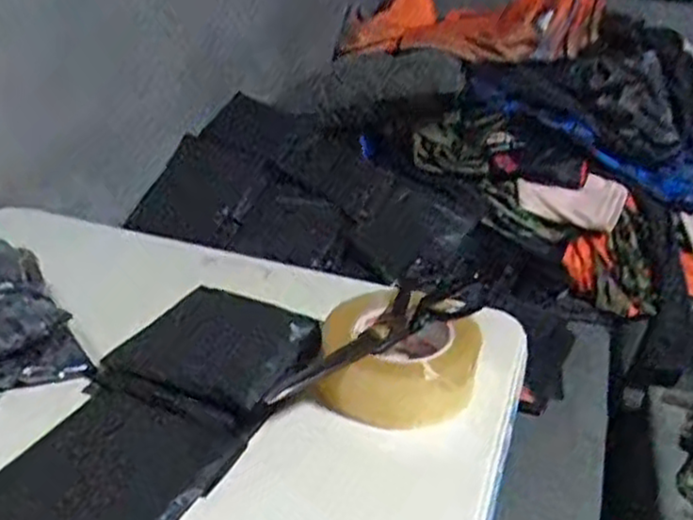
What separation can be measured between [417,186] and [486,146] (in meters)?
0.24

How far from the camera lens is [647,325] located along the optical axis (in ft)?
4.41

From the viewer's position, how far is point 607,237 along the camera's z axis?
55.07 inches

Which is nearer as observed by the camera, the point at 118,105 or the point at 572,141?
the point at 118,105

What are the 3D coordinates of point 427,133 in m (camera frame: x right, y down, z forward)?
(0.157, -0.245, 1.439)

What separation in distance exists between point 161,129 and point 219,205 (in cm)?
15.7

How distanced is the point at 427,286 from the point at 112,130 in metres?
0.60

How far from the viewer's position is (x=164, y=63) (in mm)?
1193

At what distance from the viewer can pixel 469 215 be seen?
1329 millimetres

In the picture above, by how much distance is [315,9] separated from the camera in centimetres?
152.8

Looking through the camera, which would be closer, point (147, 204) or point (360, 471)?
point (360, 471)

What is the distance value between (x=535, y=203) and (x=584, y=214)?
3.69 inches

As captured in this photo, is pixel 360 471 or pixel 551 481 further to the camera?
pixel 551 481

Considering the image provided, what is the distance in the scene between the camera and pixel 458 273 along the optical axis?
132.1 centimetres

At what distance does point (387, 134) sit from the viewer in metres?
1.45

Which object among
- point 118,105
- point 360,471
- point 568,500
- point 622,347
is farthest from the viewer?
point 622,347

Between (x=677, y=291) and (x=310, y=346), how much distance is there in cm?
100.7

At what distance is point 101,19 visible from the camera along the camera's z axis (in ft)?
3.85

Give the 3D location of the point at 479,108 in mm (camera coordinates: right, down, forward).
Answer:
(276, -312, 1531)

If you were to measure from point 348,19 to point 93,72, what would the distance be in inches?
30.47

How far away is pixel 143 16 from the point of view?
116.7 cm

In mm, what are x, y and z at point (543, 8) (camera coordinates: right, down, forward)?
(424, -539, 1589)

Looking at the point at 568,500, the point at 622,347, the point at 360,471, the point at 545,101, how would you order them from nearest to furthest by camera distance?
the point at 360,471 < the point at 568,500 < the point at 622,347 < the point at 545,101
